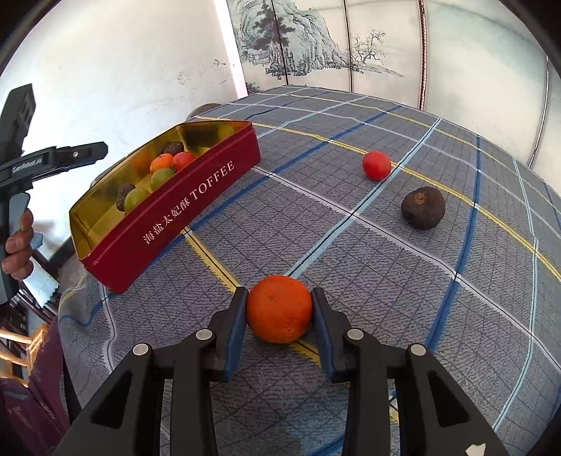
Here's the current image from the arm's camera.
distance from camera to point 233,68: 138.5 centimeters
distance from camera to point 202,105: 144.2 centimeters
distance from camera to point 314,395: 9.2 centimeters
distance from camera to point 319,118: 34.4 centimeters
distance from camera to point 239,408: 9.0 centimeters
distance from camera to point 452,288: 11.6 centimeters
